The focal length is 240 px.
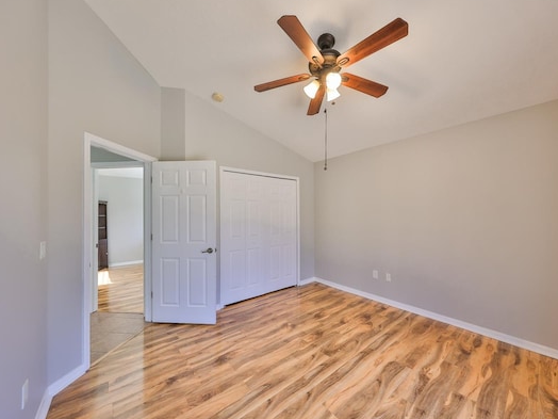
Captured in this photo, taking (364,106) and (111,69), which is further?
(364,106)

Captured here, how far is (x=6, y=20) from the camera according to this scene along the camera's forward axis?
4.25ft

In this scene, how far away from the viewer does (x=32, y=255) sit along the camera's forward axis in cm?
159

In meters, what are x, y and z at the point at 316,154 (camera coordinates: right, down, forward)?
(0.67, -0.98, 4.26)

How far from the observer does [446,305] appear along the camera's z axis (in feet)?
9.71

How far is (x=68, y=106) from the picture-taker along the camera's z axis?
1985mm

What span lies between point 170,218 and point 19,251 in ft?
5.16

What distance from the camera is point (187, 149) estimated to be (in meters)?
3.11

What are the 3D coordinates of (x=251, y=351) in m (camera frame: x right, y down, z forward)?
(-0.27, 1.41, 2.39)

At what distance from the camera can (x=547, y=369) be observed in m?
2.10

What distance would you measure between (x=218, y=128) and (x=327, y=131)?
156 cm

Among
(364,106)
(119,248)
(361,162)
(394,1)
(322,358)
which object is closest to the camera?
(394,1)

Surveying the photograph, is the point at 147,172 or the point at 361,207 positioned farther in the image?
the point at 361,207

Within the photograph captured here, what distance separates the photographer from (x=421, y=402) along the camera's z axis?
1754 mm

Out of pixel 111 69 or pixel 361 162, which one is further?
pixel 361 162

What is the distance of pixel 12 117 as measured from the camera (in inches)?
52.6

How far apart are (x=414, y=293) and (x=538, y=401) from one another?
1.52 meters

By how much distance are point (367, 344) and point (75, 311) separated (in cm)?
276

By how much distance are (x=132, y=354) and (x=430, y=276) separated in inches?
139

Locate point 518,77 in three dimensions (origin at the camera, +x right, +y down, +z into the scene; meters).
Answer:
(2.11, -1.16, 2.12)

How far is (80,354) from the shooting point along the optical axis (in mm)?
2080

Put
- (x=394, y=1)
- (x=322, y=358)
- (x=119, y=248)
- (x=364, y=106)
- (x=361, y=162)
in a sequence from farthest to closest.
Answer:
(x=119, y=248)
(x=361, y=162)
(x=364, y=106)
(x=322, y=358)
(x=394, y=1)

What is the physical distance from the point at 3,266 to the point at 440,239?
12.8ft
